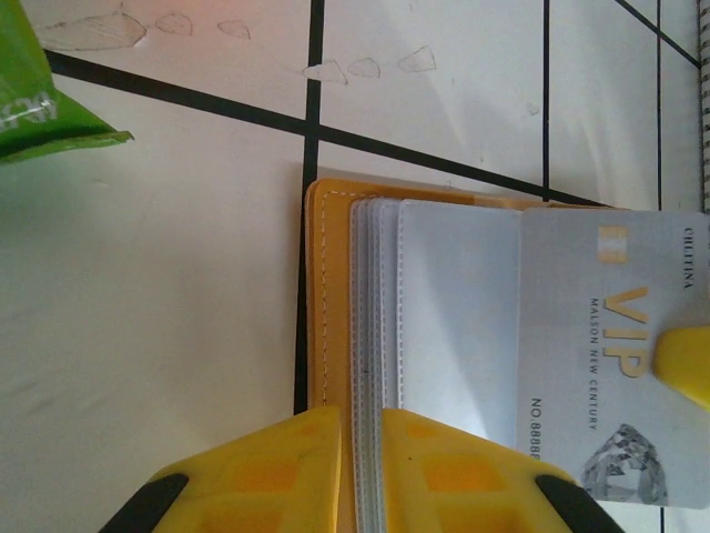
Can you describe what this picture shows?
Yellow gripper fingers are over an open tan card holder with clear plastic sleeves and a silver VIP card, on a white surface with black lines, with part of a green packet at the upper left.
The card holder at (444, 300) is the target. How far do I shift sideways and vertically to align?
Right 2.2 centimetres and up 1.5 centimetres.
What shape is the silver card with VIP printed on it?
Rectangular with rounded corners
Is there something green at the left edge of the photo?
Yes, part of a green wrapper or packet is visible there.
